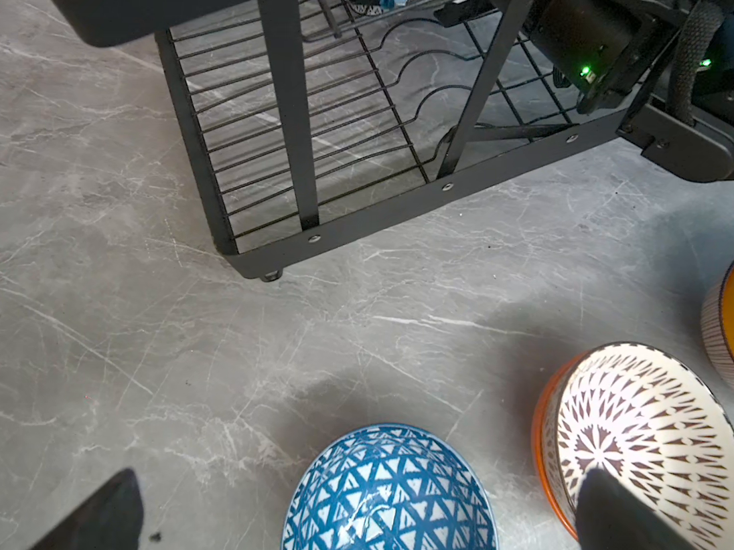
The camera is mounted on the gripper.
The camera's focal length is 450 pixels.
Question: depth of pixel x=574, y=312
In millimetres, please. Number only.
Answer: 340

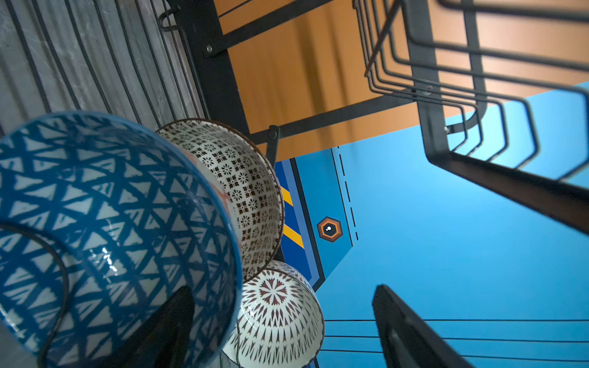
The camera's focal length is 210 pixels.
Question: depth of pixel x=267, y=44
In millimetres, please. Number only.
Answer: 207

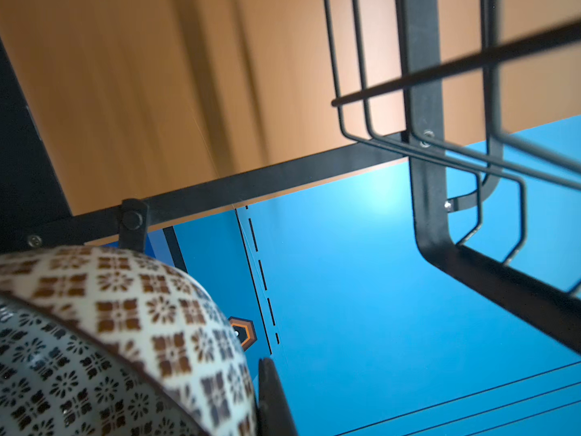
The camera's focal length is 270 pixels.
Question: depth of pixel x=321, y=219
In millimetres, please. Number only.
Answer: 294

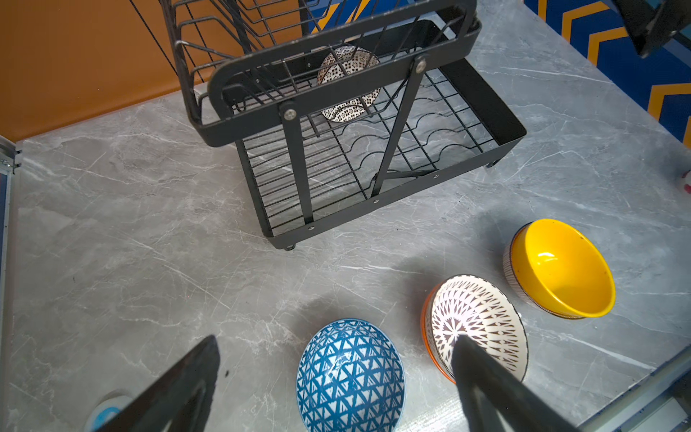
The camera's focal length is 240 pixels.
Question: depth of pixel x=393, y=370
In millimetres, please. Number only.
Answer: 270

